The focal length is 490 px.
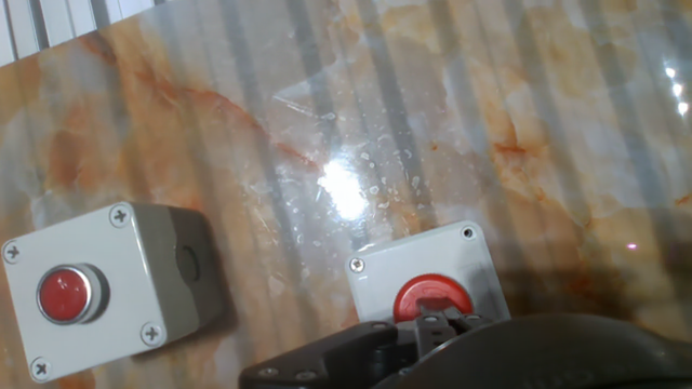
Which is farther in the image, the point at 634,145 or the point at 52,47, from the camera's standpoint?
the point at 52,47

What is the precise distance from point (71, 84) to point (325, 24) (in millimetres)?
183

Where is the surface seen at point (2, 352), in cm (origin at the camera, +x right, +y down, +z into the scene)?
(-24.0, 10.7, 33.4)

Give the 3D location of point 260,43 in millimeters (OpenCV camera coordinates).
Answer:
(-63, -104, 332)

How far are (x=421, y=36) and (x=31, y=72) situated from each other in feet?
0.90

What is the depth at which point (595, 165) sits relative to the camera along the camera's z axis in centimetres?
30.5

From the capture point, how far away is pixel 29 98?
346 millimetres

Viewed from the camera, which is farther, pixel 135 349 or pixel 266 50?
pixel 266 50

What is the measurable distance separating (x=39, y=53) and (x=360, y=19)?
0.23 m

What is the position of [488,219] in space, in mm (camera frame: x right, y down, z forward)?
(86, 15, 310)

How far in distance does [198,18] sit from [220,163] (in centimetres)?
10.2

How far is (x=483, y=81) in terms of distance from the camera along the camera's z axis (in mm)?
316

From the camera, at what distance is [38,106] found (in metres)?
0.34

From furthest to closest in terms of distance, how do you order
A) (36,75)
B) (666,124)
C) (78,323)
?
1. (36,75)
2. (666,124)
3. (78,323)

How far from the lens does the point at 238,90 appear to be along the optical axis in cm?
33.2

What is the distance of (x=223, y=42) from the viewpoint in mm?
335

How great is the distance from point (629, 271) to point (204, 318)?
256 millimetres

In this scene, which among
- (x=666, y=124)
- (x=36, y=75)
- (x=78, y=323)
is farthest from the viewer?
(x=36, y=75)

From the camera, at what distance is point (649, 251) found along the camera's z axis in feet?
0.98

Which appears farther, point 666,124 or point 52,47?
point 52,47

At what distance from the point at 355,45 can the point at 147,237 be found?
0.584 ft

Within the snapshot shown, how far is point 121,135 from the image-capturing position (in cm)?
33.7

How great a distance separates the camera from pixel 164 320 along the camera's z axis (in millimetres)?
239
